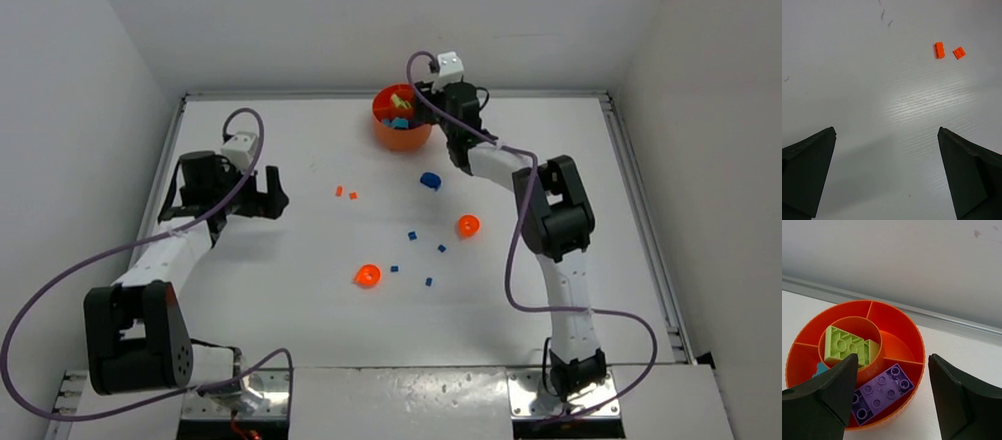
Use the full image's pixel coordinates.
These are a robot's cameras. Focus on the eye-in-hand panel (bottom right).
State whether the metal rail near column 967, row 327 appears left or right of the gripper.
Right.
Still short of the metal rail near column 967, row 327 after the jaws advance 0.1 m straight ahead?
Yes.
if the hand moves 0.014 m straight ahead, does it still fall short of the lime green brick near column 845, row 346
Yes.
